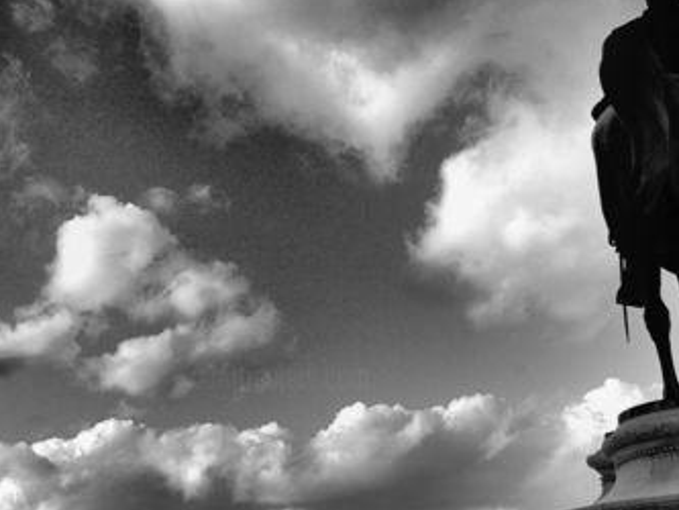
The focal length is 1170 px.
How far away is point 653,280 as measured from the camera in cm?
729

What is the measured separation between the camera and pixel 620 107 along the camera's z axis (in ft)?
23.5

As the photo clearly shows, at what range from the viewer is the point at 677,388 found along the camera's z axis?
6.97m

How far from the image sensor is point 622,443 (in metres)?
6.56

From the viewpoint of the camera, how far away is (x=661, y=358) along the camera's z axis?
7.20 meters

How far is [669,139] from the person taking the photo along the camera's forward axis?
700cm

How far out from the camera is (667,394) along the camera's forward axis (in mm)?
6974
